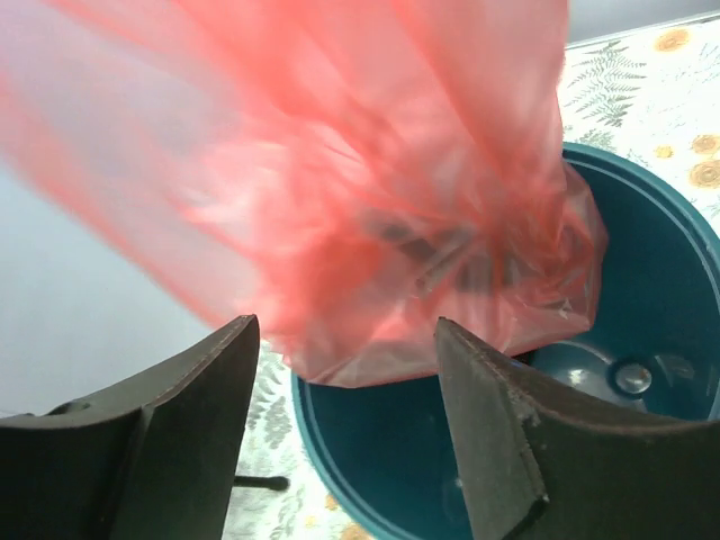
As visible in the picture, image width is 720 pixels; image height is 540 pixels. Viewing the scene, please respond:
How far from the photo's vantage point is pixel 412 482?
0.970ft

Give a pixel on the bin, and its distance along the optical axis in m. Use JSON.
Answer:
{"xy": [665, 270], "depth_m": 0.247}

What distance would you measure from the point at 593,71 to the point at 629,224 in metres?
0.466

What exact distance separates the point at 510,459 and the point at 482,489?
22 mm

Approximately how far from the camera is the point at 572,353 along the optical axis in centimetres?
46.1

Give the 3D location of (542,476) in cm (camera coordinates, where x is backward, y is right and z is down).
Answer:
(-6.8, 3.0, 3.2)

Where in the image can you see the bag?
(371, 170)

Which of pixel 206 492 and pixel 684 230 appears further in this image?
pixel 684 230

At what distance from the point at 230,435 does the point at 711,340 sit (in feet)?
0.713

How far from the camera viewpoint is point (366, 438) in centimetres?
30.1

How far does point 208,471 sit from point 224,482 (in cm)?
1.5

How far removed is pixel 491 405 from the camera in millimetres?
92

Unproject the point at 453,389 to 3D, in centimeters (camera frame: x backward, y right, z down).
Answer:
(-12.4, 2.9, 3.2)

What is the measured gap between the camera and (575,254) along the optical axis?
0.228 meters

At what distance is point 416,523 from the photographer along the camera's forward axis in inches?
9.16

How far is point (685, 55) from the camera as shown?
1.780ft

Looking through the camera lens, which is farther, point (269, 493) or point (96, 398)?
point (269, 493)

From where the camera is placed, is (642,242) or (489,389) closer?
(489,389)

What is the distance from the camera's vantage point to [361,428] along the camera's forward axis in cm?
30.5
